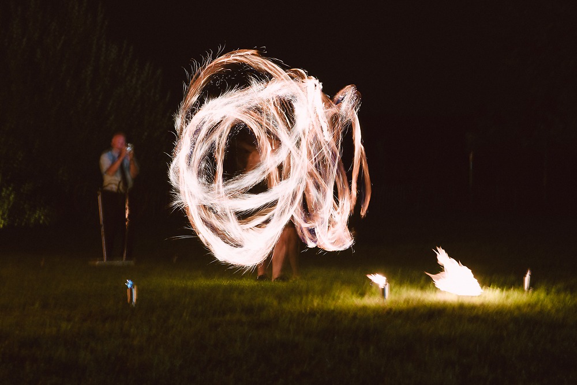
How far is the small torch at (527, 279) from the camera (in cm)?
974.6
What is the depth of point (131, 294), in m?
8.539
